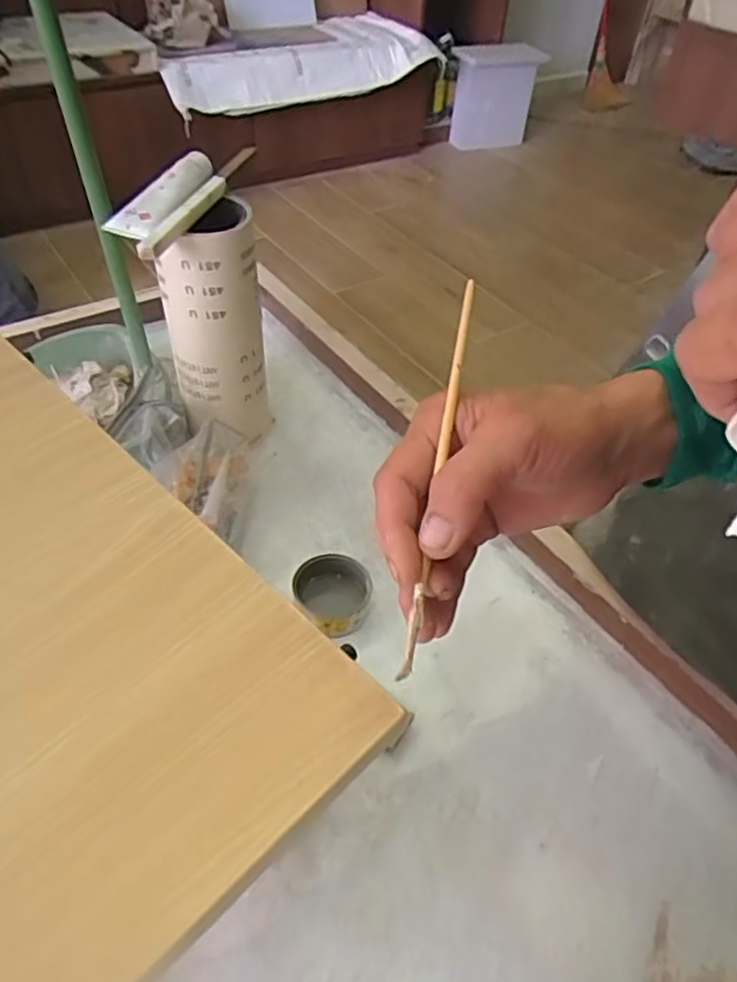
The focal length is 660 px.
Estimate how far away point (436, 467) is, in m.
0.275
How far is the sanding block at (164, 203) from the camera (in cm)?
68.9
